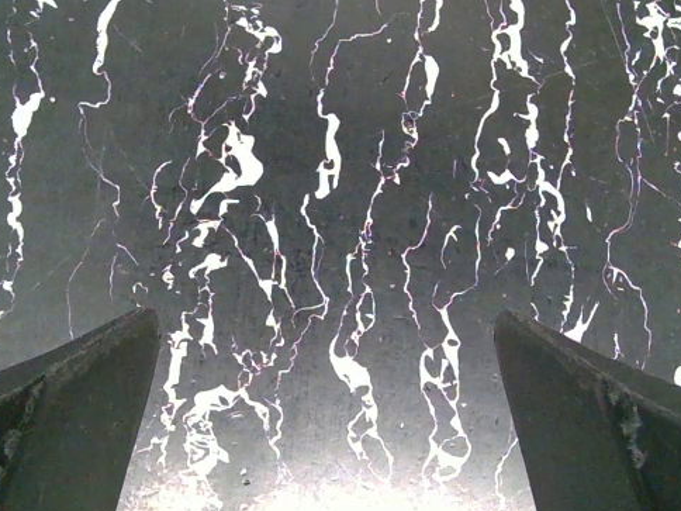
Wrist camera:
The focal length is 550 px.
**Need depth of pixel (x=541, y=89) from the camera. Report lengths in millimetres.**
355 millimetres

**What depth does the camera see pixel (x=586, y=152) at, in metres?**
0.356 metres

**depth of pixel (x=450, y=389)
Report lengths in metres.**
0.333 metres

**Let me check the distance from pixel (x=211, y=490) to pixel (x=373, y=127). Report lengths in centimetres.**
23.3 centimetres

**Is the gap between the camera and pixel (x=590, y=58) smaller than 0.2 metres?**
Nope

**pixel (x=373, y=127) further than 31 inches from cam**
Nope

